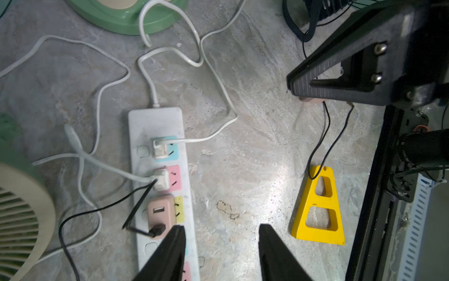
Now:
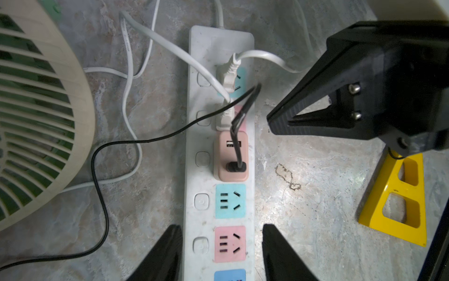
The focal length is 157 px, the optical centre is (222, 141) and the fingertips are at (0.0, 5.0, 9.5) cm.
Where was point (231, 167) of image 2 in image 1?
[152, 233]
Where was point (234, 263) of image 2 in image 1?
out of view
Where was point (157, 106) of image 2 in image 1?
[111, 174]
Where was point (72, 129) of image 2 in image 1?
[35, 222]
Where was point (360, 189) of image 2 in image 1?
[289, 206]
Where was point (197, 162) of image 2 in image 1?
[143, 218]
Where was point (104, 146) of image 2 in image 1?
[69, 218]
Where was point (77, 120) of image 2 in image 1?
[38, 214]
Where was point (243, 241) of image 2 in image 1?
[188, 274]
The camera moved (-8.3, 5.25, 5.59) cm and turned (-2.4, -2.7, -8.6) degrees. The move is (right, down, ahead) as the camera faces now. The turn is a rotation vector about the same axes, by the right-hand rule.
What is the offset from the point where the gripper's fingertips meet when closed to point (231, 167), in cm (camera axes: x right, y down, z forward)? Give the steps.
In image 1: (152, 233)
Lens distortion: small
Without the rotation = (152, 233) rotated by (2.4, 2.7, 8.6) degrees = (150, 212)
Parallax in x = 150 − 231 = -81 px
Pixels from centre = 150 − 222 = -72 px
Depth = (focal length × move right − pixels from centre × move ahead) ÷ parallax = (157 × (-8.3) − (-72) × 5.59) ÷ (-81) = (-1303.1 − (-402.48)) ÷ (-81) = -900.62 ÷ (-81) = 11.1 cm
Right of the camera = (x − centre x) × depth ÷ focal length = (231 − 222) × 11.1 ÷ 157 = 0.6 cm
Down from the camera = (y − centre y) × depth ÷ focal length = (167 − 141) × 11.1 ÷ 157 = 1.8 cm
Offset = (right, down, depth) − fingertips = (0.6, 1.8, 11.1) − (0.0, 5.0, 9.5) = (0.6, -3.2, 1.6) cm
If I closed now, would that point be between the fingertips? no
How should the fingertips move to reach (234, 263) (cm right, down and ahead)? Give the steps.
In image 1: out of view, so can't triangulate
Depth ≈ 16.8 cm
Right of the camera ≈ 1.3 cm
Down from the camera ≈ 12.1 cm
Offset = (right, down, depth) − fingertips = (1.3, 12.1, 16.8) − (0.0, 5.0, 9.5) = (1.3, 7.1, 7.3) cm
If I closed now, would that point be between the fingertips? no
